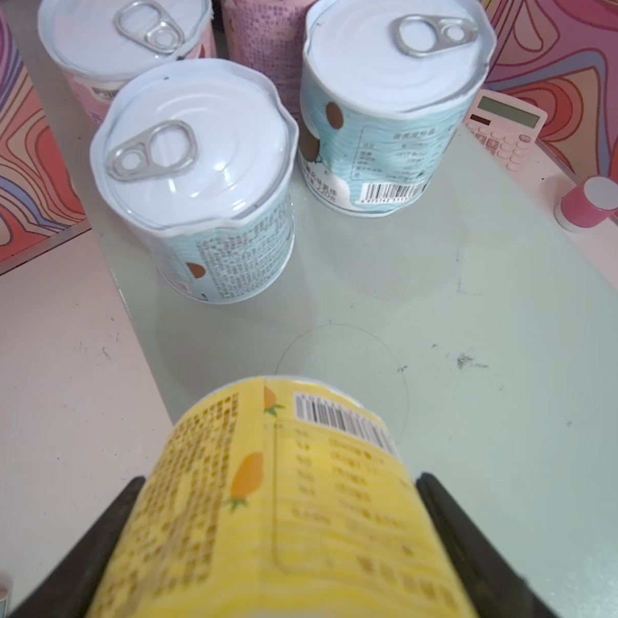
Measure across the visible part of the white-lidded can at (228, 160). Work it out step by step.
Actual span ~ 7.0 cm
Edges: (134, 234), (289, 114)
Span in pixels = sqrt((289 - 134)**2 + (234 - 114)**2) = 196 px
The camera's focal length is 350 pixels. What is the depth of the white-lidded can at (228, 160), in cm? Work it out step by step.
Depth = focal length * actual span / span in pixels = 350 * 7.0 / 196 = 12.5 cm
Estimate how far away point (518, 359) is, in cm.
15.7
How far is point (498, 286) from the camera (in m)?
0.168
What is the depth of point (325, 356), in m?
0.162
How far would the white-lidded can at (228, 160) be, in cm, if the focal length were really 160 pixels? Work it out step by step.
Depth = focal length * actual span / span in pixels = 160 * 7.0 / 196 = 5.7 cm
